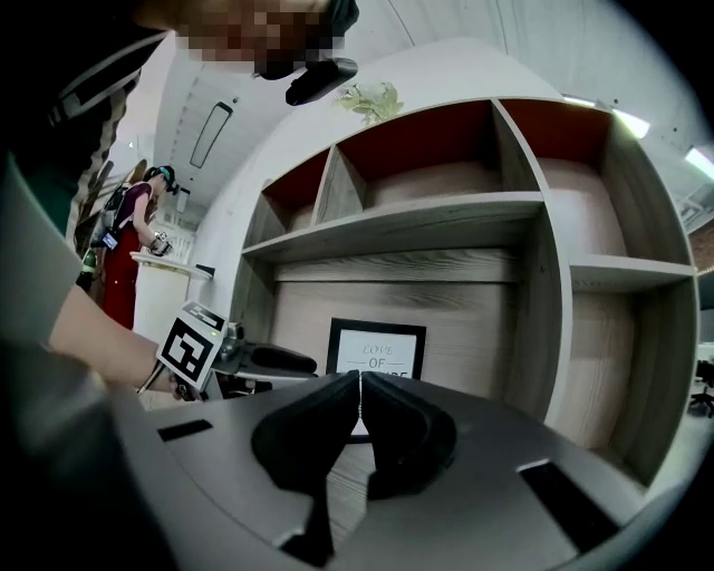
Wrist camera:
Which of the spot at column 224, row 241 or the spot at column 469, row 389 is the shorter distance from the camera?
=> The spot at column 469, row 389.
Quick one: the shelf near column 446, row 222 nearer the lens than the spot at column 257, row 336?
=> Yes.
Any idea how far the spot at column 257, row 336 is from the spot at column 224, row 241 (centimetres)?
=> 107.1cm.
Tell me the distance between the shelf near column 446, row 222 and the spot at column 443, row 284. Answer in centimetres.
=> 11.5cm.
